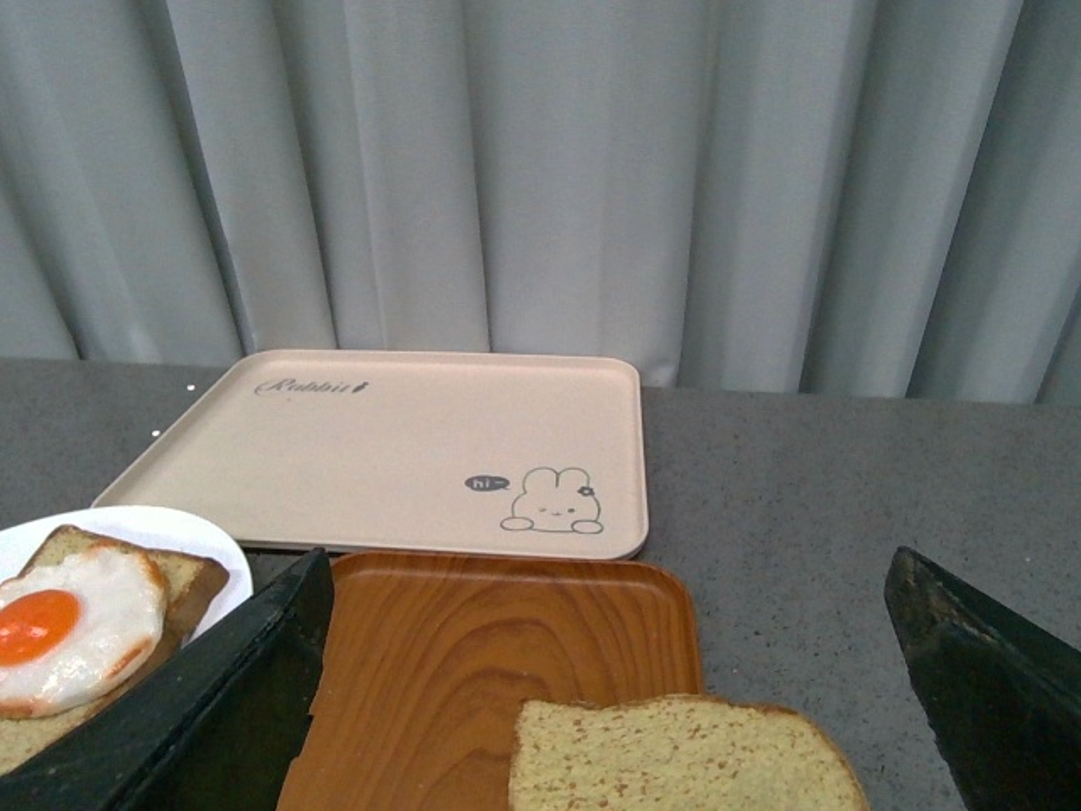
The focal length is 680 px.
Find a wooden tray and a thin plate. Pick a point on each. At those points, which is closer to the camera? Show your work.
Wooden tray: at (445, 641), depth ≈ 37.2 cm
Thin plate: at (343, 451), depth ≈ 53.0 cm
Depths: 37.2 < 53.0
Closer: wooden tray
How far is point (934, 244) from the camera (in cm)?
54.0
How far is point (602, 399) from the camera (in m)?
0.590
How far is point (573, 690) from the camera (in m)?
0.345
